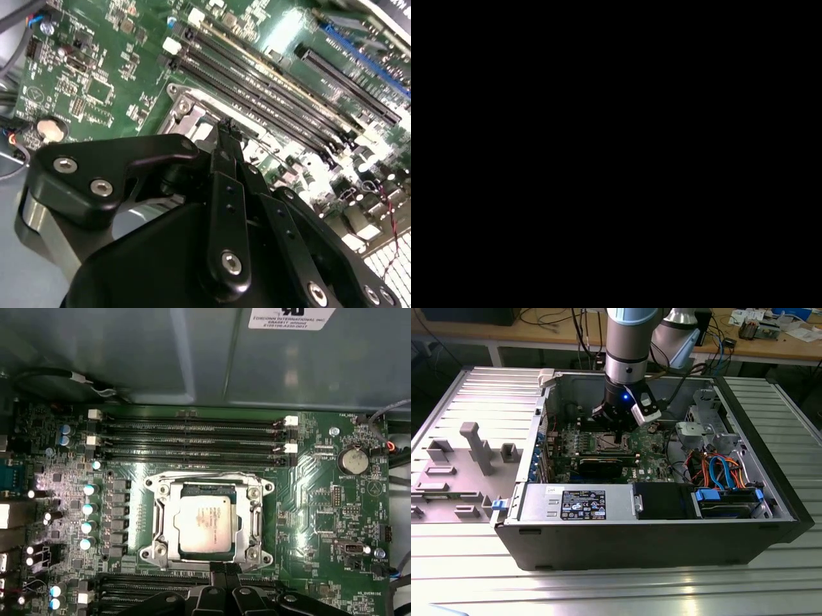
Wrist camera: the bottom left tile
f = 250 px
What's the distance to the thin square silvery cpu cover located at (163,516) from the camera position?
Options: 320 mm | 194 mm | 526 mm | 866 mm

194 mm

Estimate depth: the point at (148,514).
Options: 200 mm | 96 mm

200 mm

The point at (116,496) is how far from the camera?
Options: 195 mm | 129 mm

195 mm

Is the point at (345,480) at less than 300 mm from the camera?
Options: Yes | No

Yes

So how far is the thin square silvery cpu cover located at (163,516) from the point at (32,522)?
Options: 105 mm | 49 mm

105 mm

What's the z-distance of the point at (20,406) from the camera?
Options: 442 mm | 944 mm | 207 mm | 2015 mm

207 mm

